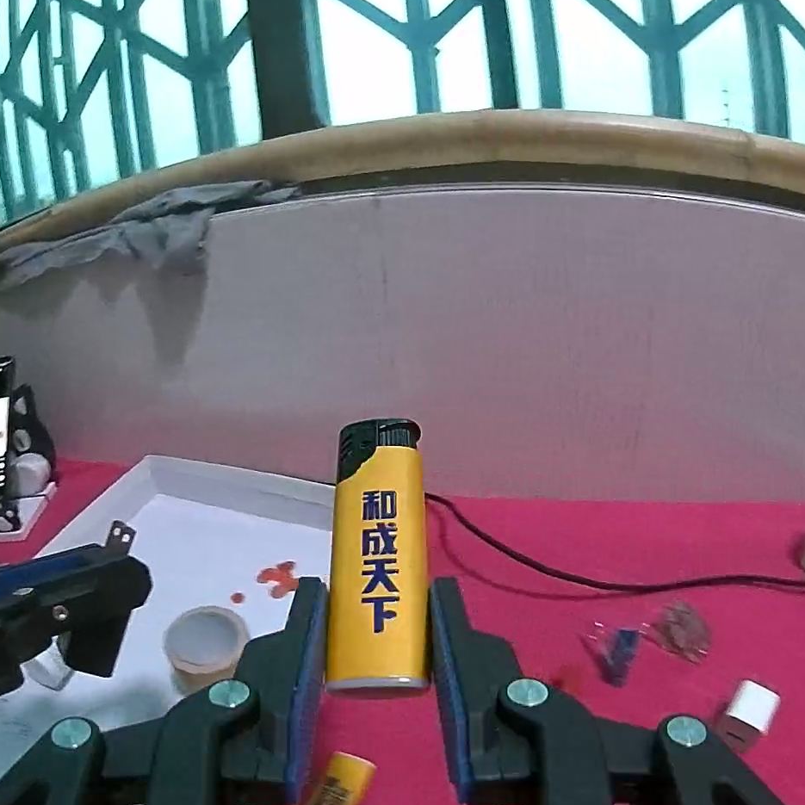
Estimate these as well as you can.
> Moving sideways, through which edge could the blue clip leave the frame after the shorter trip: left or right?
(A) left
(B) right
B
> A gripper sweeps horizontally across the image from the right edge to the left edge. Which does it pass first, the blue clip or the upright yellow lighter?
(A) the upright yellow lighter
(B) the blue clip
B
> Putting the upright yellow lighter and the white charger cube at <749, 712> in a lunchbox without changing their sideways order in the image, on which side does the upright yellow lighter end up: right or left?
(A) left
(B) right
A
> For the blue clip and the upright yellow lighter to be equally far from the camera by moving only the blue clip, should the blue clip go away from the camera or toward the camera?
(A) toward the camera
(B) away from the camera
A
